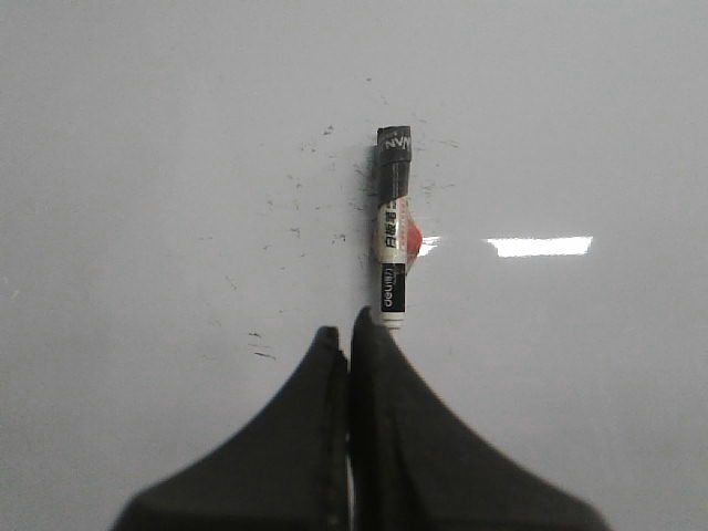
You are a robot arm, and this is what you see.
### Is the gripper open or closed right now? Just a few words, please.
Closed, fingertips nearly touching

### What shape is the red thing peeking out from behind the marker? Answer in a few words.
Rounded, like a disc

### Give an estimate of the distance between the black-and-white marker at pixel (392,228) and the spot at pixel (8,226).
238 mm.

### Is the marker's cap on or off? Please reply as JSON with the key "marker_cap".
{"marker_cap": "on"}

